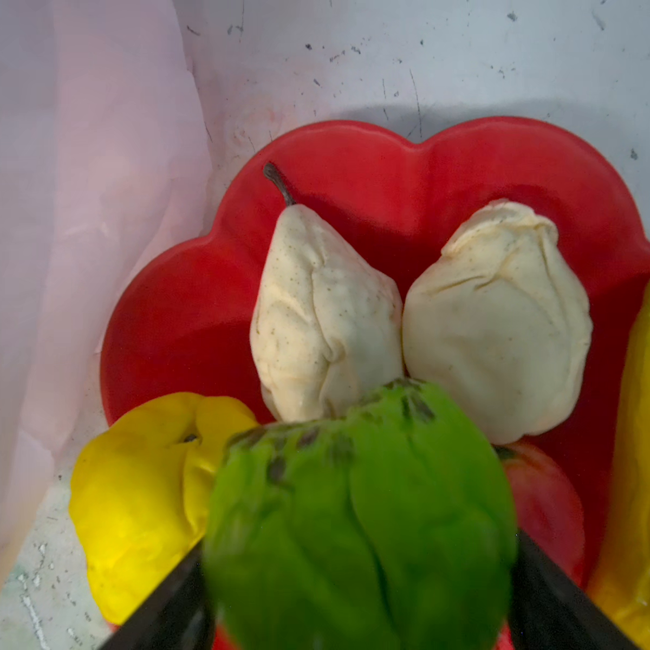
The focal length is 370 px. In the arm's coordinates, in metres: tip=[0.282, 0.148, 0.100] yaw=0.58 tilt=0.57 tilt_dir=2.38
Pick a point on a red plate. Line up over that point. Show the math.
Red plate: pixel (397, 193)
Going straight down, the gripper lands at: (352, 541)
Error right in the picture ≈ 0.012 m
Error up in the picture ≈ 0.111 m
Picture right, in the arm's axes = (cos(yaw), sin(yaw)) = (cos(0.58), sin(0.58)) = (0.836, 0.548)
Picture up, in the arm's axes = (-sin(yaw), cos(yaw)) = (-0.548, 0.836)
Move = error right * picture right + error up * picture up = 0.012 * (0.836, 0.548) + 0.111 * (-0.548, 0.836) = (-0.051, 0.099) m
Target = tip + move = (0.282, 0.148) + (-0.051, 0.099) = (0.231, 0.247) m
Distance to move = sqrt((-0.051)^2 + 0.099^2) = 0.111 m
Lined up before moving (within 0.02 m)? 0.111 >= 0.02, so no
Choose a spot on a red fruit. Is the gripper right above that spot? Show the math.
Red fruit: pixel (548, 508)
Going straight down, the gripper lands at: (352, 541)
Error right in the picture ≈ 0.061 m
Error up in the picture ≈ 0.000 m
Picture right, in the arm's axes = (cos(yaw), sin(yaw)) = (cos(0.58), sin(0.58)) = (0.836, 0.548)
Picture up, in the arm's axes = (-sin(yaw), cos(yaw)) = (-0.548, 0.836)
Move = error right * picture right + error up * picture up = 0.061 * (0.836, 0.548) + 0.000 * (-0.548, 0.836) = (0.051, 0.033) m
Target = tip + move = (0.282, 0.148) + (0.051, 0.033) = (0.333, 0.181) m
Distance to move = sqrt(0.051^2 + 0.033^2) = 0.061 m
Lined up (within 0.02 m)? 0.061 >= 0.02, so no
